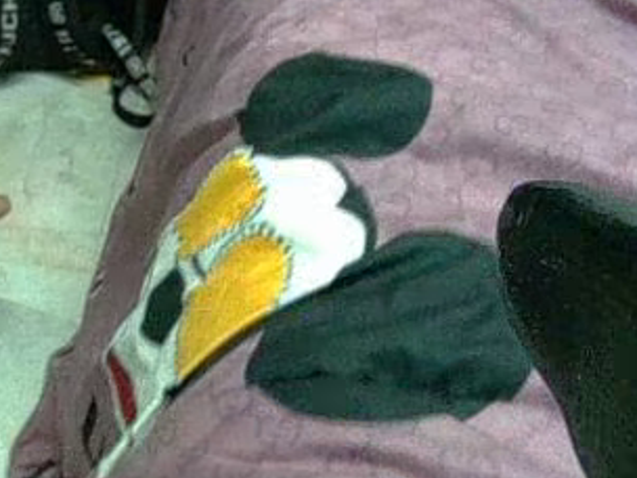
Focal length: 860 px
1. So which is further, pixel (265, 367) or pixel (66, 443)?
Pixel (66, 443)
2. What distance is pixel (359, 237) from the camera at, in cm?
34 cm
3. Answer this for the image: pixel (277, 45) closer to the camera than pixel (382, 95)?
No
4. For pixel (93, 175) and pixel (214, 212), whose distance to the camera is larger?
Pixel (93, 175)
